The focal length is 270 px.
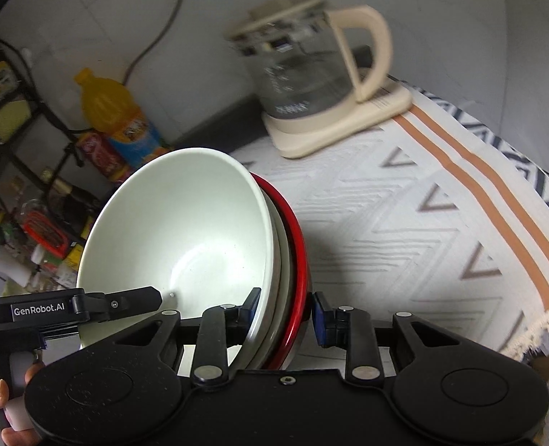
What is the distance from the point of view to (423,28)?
417mm

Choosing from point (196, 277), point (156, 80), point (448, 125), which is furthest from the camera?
point (156, 80)

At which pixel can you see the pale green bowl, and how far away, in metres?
[186,230], 0.187 metres

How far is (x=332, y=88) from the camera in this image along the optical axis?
1.013 ft

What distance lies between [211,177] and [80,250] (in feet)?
1.159

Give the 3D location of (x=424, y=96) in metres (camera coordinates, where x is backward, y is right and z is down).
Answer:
(-0.343, 0.235, -0.204)

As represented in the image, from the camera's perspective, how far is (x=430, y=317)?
7.69 inches

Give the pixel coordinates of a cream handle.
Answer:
(384,45)

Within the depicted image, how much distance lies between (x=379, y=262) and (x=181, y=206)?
0.185 meters

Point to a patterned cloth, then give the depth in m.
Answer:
[406, 226], 0.250 m

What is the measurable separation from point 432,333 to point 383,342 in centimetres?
1.9

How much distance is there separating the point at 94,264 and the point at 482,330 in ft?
1.025

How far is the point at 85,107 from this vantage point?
32.6cm

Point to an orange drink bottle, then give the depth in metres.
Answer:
(114, 107), 0.336 metres

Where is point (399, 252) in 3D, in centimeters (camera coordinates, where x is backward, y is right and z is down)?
(-24.0, 12.2, 2.8)

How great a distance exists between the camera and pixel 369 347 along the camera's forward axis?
66 mm

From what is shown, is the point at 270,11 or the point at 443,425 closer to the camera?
the point at 443,425

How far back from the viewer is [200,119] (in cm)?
48.4

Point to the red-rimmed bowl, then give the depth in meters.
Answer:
[298, 252], 0.120 meters

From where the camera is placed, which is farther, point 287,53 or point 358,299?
point 287,53

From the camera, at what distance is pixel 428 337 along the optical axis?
2.76 inches

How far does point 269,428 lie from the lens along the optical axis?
0.130ft
